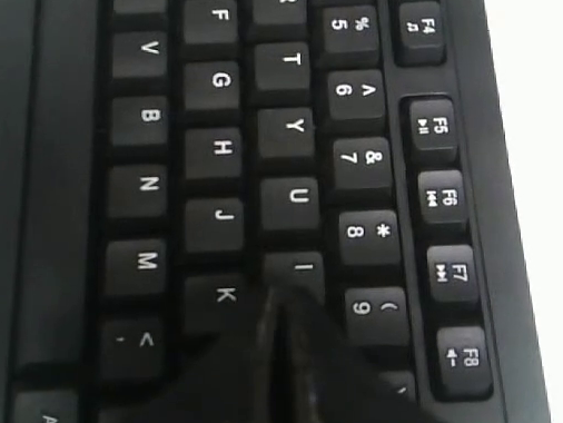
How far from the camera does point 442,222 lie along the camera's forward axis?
0.444 ft

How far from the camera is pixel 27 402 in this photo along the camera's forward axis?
12.6cm

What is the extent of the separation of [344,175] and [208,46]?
51 mm

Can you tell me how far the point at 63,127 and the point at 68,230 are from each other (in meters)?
0.028

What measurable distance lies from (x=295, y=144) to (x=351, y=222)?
0.024m

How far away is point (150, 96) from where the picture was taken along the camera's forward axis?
14.2 cm

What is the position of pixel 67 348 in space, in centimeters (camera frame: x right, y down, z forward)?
(-5.0, 3.2, 12.8)

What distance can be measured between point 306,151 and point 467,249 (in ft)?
0.151

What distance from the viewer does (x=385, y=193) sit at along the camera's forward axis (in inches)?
5.41

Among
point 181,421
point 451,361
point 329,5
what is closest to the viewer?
point 181,421

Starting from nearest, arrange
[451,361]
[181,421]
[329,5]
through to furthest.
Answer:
1. [181,421]
2. [451,361]
3. [329,5]

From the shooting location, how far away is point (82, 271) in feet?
0.435

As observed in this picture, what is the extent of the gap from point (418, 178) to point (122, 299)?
0.078m

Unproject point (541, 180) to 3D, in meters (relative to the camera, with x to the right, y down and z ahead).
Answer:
(0.073, -0.009, 0.156)

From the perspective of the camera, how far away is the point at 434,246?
0.133 meters

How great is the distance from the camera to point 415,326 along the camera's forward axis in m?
0.130

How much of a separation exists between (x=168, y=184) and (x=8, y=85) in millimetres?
53

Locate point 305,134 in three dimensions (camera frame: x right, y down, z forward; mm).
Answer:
(6, -20, 141)

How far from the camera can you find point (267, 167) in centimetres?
13.9

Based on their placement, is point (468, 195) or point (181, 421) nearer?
point (181, 421)

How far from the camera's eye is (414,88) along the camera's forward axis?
0.481ft

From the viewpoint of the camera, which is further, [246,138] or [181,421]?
[246,138]
